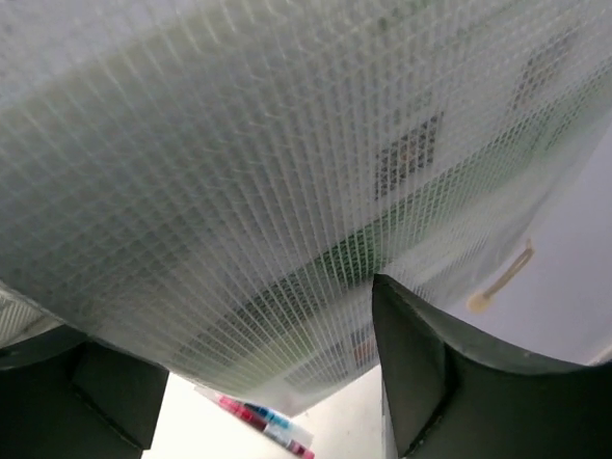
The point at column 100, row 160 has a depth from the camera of 0.064 metres.
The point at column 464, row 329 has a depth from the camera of 0.092 metres.
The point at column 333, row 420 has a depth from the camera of 0.475 metres.
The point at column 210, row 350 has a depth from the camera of 0.120 metres.
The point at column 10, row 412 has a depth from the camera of 0.058 metres.
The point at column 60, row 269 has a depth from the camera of 0.072 metres.
